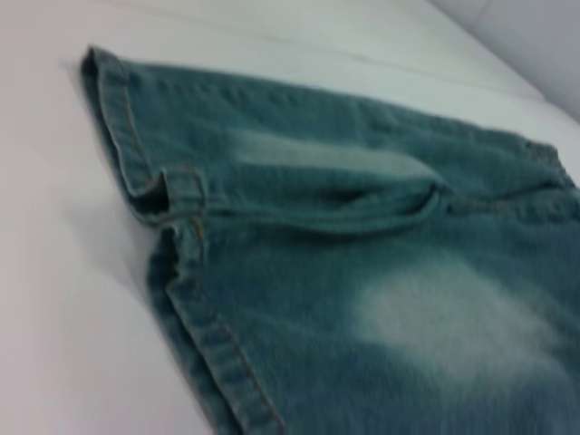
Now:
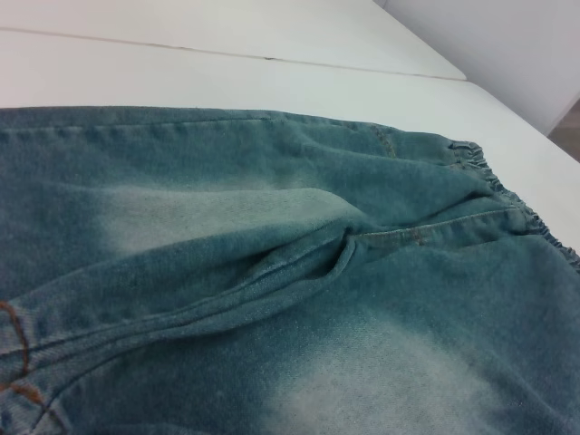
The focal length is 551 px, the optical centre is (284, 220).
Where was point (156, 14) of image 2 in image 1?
[271, 16]
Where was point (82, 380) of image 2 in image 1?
[228, 236]
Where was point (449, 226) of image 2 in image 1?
[523, 206]
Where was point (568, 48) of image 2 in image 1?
out of view
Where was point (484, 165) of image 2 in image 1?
[558, 165]
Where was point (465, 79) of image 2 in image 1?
[543, 99]
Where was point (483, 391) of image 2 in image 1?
[543, 329]
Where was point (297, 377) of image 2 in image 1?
[384, 283]
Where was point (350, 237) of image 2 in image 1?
[435, 192]
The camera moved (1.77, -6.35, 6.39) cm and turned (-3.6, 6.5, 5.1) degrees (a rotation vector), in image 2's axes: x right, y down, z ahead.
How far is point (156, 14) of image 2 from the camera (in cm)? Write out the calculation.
Same point in image 1: (271, 16)
Lens distortion: small
Corrected for the turn = (271, 16) rotated by (3.6, -6.5, -5.1) degrees = (186, -22)
Shift in y = -22 - 14 = -36 px
Pixels from centre = -22 - 220 = -242 px
Depth = (focal length × move down - pixels from centre × move ahead) / shift = (551 × (-6.35) - (-242) × 6.39) / (-36) = (-3498.85 - (-1546.38)) / (-36) = -1952.47 / (-36) = 54.2 cm
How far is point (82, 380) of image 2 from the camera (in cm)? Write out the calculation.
Same point in image 1: (228, 236)
Lens distortion: small
Corrected for the turn = (228, 236) rotated by (3.6, -6.5, -5.1) degrees = (164, 209)
Shift in y = 209 - 380 = -171 px
Pixels from centre = 209 - 220 = -11 px
Depth = (focal length × move down - pixels from centre × move ahead) / shift = (551 × (-6.35) - (-11) × 6.39) / (-171) = (-3498.85 - (-70.29)) / (-171) = -3428.56 / (-171) = 20.1 cm
